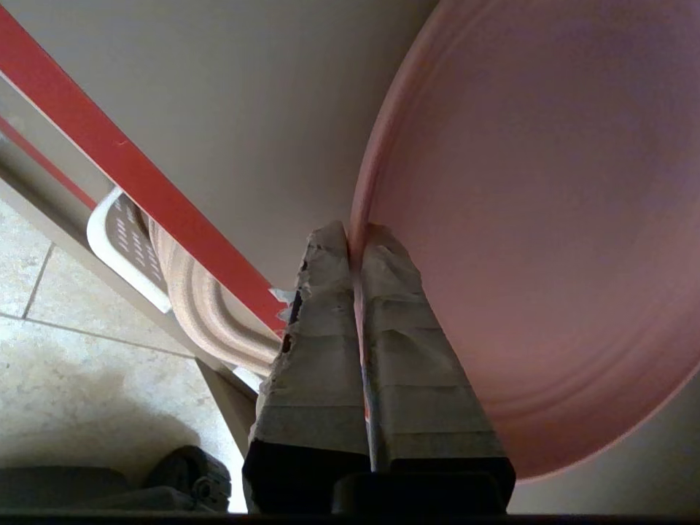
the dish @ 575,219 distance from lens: 8.3 inches
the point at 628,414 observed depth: 8.0 inches
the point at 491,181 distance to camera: 7.4 inches
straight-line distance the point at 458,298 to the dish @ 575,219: 2.5 inches
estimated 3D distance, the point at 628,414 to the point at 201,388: 23.1 inches
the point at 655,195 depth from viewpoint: 8.5 inches
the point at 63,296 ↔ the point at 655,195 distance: 23.0 inches
